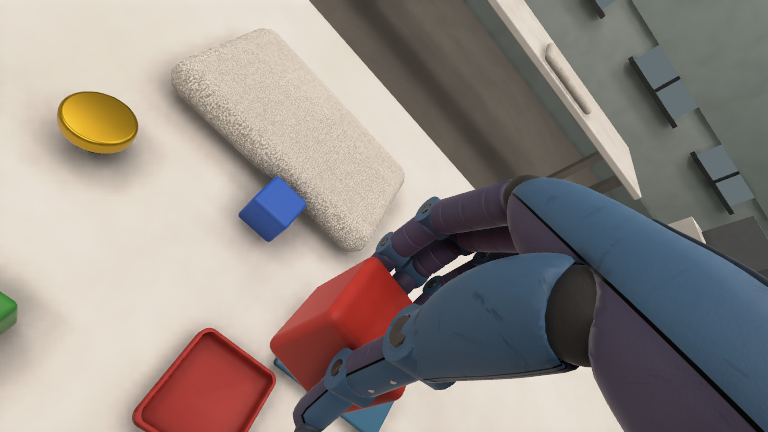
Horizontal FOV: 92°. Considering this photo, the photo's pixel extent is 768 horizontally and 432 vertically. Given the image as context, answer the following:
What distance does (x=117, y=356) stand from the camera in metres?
0.311

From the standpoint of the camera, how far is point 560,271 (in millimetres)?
82

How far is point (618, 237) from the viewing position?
0.081 m

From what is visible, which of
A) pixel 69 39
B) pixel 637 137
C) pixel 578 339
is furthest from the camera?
pixel 637 137

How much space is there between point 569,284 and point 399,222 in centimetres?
54.5

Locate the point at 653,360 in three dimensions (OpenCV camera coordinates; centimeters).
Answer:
(4.4, 2.4, 6.0)

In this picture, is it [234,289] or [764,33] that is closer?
[234,289]

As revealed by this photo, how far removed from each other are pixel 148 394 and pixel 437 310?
0.310m

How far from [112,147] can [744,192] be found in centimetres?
648.4

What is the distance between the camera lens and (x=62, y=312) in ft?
0.985

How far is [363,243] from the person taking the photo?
1.622 ft

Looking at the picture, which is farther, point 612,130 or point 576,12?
point 576,12

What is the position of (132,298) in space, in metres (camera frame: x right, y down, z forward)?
(-0.227, 0.074, 0.335)

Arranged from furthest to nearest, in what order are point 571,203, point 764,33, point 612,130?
point 764,33, point 612,130, point 571,203

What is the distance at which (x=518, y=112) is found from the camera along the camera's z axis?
161.00 inches

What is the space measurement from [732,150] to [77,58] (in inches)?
238.95

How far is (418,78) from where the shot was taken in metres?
2.826

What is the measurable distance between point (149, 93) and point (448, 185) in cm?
54.2

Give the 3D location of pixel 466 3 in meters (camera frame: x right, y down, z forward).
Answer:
(0.995, -2.564, 4.483)

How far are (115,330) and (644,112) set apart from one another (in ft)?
18.567

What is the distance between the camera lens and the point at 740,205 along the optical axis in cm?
484.8

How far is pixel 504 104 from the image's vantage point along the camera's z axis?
389.1cm
